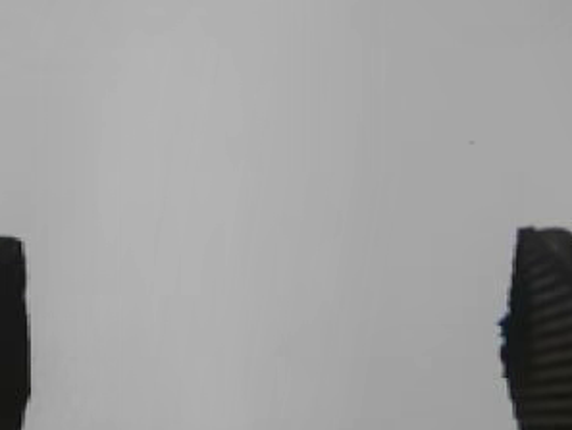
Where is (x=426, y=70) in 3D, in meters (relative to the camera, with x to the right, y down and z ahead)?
(0.064, -0.066, 0.427)

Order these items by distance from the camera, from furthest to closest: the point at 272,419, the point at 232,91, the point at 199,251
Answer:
the point at 232,91 → the point at 199,251 → the point at 272,419

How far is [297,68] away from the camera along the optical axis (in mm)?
426

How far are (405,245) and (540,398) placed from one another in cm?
27.1

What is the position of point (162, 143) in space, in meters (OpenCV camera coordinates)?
(-0.053, -0.031, 0.405)

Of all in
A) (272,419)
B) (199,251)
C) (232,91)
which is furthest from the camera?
(232,91)

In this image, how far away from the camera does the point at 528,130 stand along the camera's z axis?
0.412m

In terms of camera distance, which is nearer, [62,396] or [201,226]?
[62,396]

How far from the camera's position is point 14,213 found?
388 millimetres

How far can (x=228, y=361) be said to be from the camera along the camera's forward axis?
14.15 inches

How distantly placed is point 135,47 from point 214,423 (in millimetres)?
177

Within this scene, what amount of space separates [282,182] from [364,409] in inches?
3.91

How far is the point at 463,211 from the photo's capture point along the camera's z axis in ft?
1.286

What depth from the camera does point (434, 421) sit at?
0.350 m

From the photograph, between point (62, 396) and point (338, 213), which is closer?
point (62, 396)

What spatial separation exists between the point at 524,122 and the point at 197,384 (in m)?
0.181

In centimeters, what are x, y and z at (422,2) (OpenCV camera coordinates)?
(6.6, -10.2, 44.7)

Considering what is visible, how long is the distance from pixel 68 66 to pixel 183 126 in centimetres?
6.3

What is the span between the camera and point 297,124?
1.351 ft

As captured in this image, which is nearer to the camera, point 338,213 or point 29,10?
point 338,213

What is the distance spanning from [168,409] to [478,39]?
0.219 m

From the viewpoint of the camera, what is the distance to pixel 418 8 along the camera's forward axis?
1.463ft

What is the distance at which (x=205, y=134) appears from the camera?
0.408m
